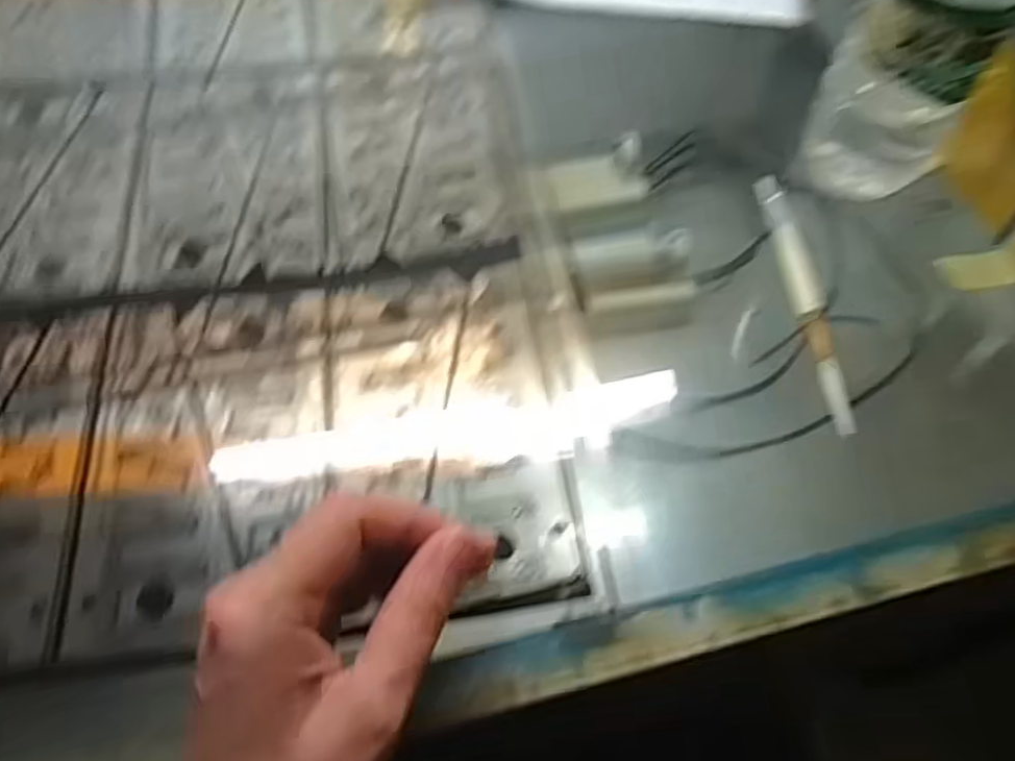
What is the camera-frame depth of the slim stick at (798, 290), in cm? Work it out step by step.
Opposite edges: (768, 175), (850, 435)
True size across the line of sight ~ 12.8 cm
Size in the image = sqrt((850 - 768)**2 + (435 - 175)**2) = 273 px
Focal length ~ 760 px
Distance = focal length * true size / size in the image = 760 * 12.8 / 273 = 35.6 cm
